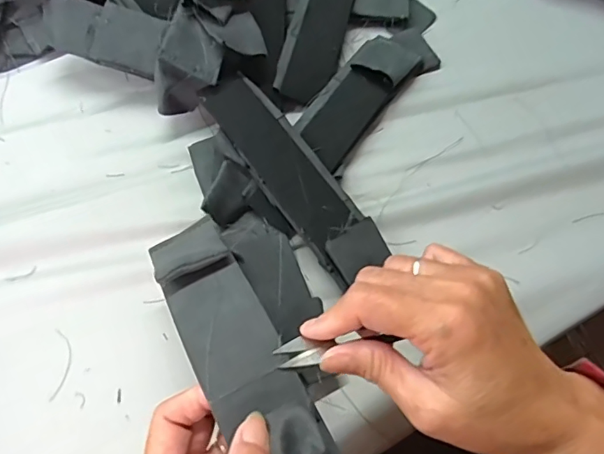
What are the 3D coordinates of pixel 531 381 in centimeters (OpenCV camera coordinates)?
(10.4, 7.0, 23.8)

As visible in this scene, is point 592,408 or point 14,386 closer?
point 592,408

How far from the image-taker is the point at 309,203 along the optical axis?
1.184ft

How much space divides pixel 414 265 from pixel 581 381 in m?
0.10

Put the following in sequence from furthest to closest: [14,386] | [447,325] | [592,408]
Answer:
[14,386] → [592,408] → [447,325]

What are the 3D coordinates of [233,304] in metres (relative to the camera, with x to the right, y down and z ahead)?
(-0.037, 0.041, 0.275)

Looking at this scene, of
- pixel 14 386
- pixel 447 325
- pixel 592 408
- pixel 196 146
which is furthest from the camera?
pixel 196 146

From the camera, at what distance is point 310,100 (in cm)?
41.5

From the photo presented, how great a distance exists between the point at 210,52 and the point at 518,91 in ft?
0.85

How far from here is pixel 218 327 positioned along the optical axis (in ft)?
0.88

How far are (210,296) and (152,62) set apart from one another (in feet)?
0.68

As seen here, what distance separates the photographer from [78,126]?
0.41 metres

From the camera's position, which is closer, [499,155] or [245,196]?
[245,196]

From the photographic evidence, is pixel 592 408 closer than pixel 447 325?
No

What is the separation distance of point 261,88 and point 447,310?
9.66 inches

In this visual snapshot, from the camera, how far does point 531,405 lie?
0.764ft

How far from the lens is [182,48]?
373 mm

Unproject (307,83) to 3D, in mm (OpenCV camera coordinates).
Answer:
(4, -118, 417)

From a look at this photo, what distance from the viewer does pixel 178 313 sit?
0.28m

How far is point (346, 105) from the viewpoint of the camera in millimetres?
406

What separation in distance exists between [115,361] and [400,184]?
24.5 centimetres

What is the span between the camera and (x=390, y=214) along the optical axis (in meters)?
0.39

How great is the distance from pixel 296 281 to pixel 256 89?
0.500 ft
